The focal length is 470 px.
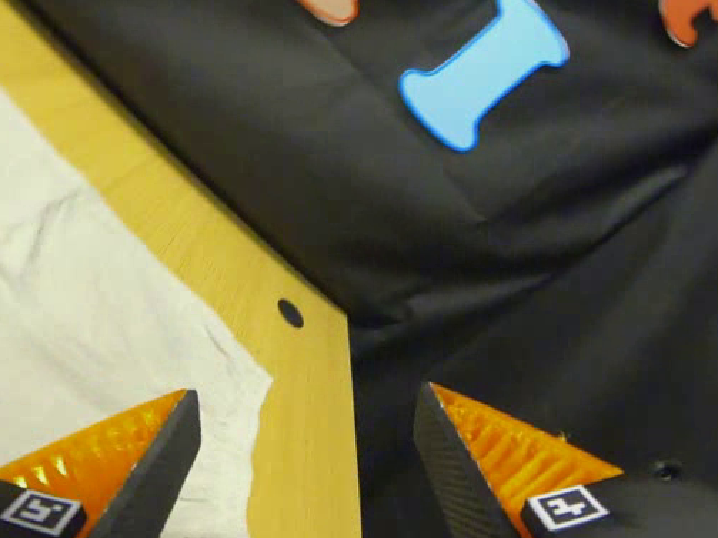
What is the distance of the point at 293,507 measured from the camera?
1.355 ft

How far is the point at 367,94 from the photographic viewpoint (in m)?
0.630

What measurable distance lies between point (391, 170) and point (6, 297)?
57.1 cm

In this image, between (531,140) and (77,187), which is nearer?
(77,187)

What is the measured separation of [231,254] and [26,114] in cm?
37.5

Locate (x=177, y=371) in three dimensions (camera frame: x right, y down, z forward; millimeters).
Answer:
(-166, 115, 399)

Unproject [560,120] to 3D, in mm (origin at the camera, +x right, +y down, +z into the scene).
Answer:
(358, -276, 704)

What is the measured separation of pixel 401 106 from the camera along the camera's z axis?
64.9 centimetres

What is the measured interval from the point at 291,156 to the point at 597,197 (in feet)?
1.997

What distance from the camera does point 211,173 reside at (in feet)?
2.213

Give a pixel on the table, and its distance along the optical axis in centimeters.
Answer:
(306, 474), 46.9 centimeters

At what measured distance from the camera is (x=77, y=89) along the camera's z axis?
1.818ft

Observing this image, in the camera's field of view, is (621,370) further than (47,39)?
Yes

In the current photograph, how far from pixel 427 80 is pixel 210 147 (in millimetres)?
353

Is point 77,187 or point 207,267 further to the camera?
point 207,267

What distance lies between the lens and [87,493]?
0.084 m

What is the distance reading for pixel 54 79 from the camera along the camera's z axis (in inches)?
20.09

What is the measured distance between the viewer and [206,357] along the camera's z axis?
1.488 feet
